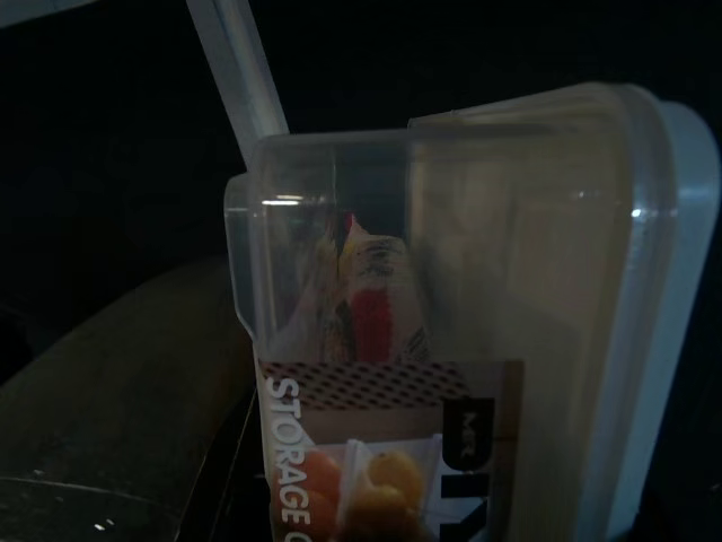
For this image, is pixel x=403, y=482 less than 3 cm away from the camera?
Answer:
no
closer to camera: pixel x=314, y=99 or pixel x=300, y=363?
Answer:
pixel x=300, y=363
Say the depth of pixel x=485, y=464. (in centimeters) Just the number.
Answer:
6
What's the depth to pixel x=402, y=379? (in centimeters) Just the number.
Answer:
6
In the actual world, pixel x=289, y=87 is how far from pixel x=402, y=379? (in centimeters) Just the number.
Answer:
59
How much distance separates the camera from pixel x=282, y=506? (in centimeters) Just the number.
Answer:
7
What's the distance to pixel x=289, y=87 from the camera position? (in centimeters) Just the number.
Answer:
59
